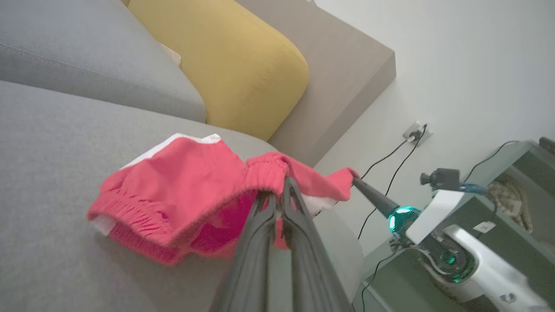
Along the camera's viewing axis, point <181, 99> is 0.640 metres out.
The distance between the lens and point <170, 95> is 0.606 metres.
Along the optical axis, point <350, 213> lies beyond point <68, 167> by 0.915 metres.
The difference in camera distance, point <326, 170> minus point <408, 218>, is 0.891 metres.
